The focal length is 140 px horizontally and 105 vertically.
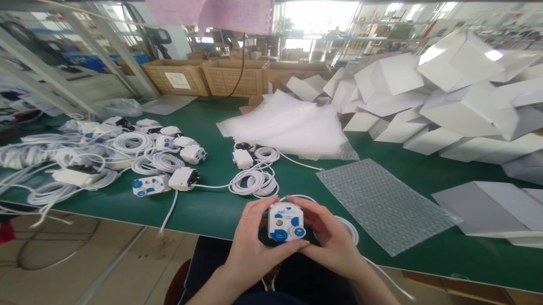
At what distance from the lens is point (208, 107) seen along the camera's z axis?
98.6 centimetres

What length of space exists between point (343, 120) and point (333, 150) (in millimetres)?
216

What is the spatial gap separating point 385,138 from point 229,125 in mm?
549

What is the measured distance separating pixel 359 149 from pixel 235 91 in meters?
0.75

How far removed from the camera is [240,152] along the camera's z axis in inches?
16.12

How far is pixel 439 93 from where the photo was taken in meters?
0.37

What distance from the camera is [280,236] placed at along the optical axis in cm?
20.9

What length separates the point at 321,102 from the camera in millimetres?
565

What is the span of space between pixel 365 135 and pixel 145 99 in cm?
118.3

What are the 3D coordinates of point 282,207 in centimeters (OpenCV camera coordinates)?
(1.8, 11.4, 22.6)

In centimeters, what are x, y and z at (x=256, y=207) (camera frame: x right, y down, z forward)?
(-2.3, 11.3, 22.1)

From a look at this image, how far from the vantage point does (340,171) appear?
1.375 ft

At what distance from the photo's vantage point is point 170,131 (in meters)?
0.47

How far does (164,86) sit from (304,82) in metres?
0.77

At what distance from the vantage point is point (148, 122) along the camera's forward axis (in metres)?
0.53

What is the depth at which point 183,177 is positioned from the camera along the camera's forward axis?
33.8cm

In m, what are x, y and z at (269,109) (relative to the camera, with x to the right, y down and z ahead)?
(-0.005, -0.193, 0.488)
